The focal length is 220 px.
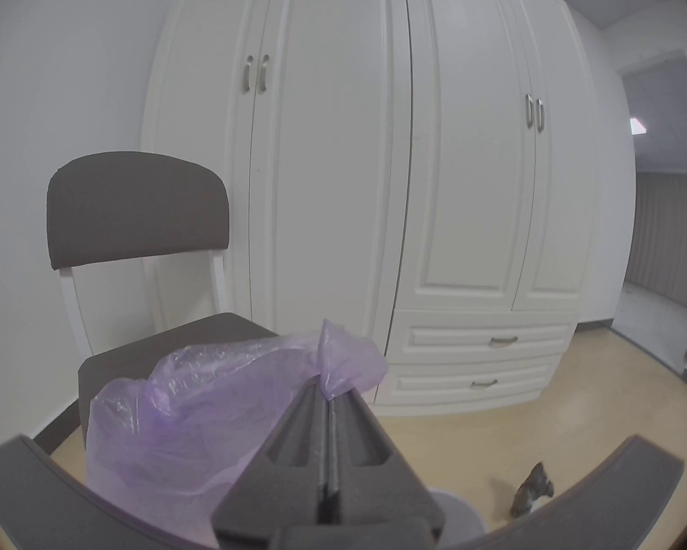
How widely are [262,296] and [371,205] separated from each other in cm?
37.9

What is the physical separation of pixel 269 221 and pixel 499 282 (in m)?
0.671

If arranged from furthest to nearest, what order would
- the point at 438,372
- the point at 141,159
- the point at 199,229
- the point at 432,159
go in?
the point at 438,372 → the point at 432,159 → the point at 199,229 → the point at 141,159

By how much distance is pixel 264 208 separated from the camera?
52.9 cm

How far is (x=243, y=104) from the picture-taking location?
1.468 feet

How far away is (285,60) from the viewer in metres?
0.415

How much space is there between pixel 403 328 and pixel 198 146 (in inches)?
30.09

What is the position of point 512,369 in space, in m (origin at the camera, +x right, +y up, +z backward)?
(0.630, -0.351, -0.686)

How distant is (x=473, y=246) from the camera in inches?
22.10

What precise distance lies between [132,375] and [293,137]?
0.590 meters

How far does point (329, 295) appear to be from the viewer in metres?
0.596

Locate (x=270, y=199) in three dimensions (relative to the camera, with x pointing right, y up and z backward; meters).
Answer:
(-0.182, 0.189, -0.523)

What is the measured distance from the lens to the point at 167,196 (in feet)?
1.155

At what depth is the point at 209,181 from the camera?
43.2 centimetres

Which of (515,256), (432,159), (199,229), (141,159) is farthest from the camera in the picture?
(515,256)

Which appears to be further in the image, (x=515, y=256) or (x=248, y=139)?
(x=515, y=256)

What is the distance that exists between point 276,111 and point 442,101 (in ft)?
1.388

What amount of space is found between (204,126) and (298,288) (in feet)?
1.702

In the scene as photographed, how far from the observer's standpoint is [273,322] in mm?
621

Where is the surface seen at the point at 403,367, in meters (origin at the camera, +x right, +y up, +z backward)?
(0.190, -0.290, -0.667)

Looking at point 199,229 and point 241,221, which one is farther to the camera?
point 241,221

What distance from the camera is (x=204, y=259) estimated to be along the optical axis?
55.7 centimetres

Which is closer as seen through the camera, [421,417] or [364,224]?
[364,224]
